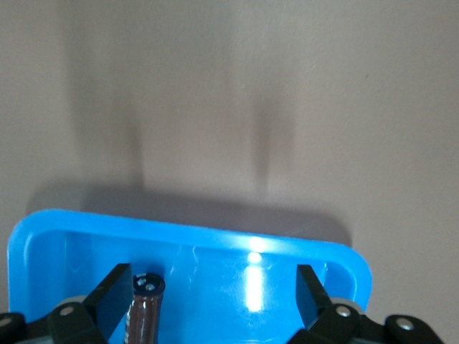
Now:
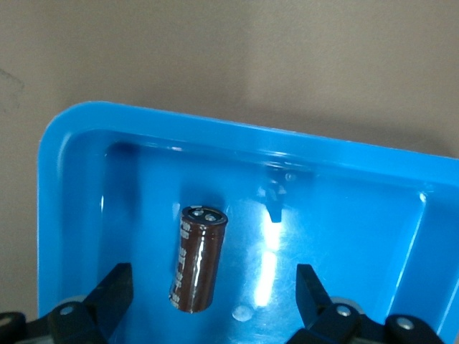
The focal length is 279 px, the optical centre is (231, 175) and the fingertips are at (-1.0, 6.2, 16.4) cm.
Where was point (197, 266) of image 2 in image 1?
[141, 326]
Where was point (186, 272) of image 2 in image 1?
[131, 332]
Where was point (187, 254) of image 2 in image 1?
[131, 317]
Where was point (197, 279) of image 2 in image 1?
[142, 337]
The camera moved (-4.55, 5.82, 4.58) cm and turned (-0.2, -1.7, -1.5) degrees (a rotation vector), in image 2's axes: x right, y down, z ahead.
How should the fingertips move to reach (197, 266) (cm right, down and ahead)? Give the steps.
Match in image 1: (141, 326)
Lens distortion: small
Without the rotation = (141, 326) rotated by (0.2, 1.7, 1.5) degrees = (146, 321)
Shift in y = 321 − 266 = 55 px
Pixels from centre = 321 − 175 = 146 px
Depth = (focal length × move down − pixels from centre × move ahead) ÷ shift = (279 × 5.82 − 146 × 4.58) ÷ 55 = (1623.78 − 668.68) ÷ 55 = 955.1 ÷ 55 = 17.4 cm
Right of the camera = (x − centre x) × depth ÷ focal length = (197 − 231) × 17.4 ÷ 279 = -2.1 cm
Down from the camera = (y − centre y) × depth ÷ focal length = (266 − 175) × 17.4 ÷ 279 = 5.7 cm
Offset = (right, down, depth) − fingertips = (-2.1, 5.7, 17.4) − (-1.0, 6.2, 16.4) = (-1.1, -0.5, 1.0) cm
Between the fingers? maybe
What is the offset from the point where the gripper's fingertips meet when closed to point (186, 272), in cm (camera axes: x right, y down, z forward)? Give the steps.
Match in image 1: (131, 332)
Lens distortion: small
Without the rotation = (131, 332) rotated by (0.2, 1.7, 1.5) degrees = (136, 327)
Shift in y = 327 − 272 = 55 px
Pixels from centre = 327 − 175 = 152 px
Depth = (focal length × move down − pixels from centre × move ahead) ÷ shift = (279 × 5.82 − 152 × 4.58) ÷ 55 = (1623.78 − 696.16) ÷ 55 = 927.62 ÷ 55 = 16.9 cm
Right of the camera = (x − centre x) × depth ÷ focal length = (186 − 231) × 16.9 ÷ 279 = -2.7 cm
Down from the camera = (y − centre y) × depth ÷ focal length = (272 − 175) × 16.9 ÷ 279 = 5.9 cm
Offset = (right, down, depth) − fingertips = (-2.7, 5.9, 16.9) − (-1.0, 6.2, 16.4) = (-1.7, -0.3, 0.5) cm
Between the fingers? yes
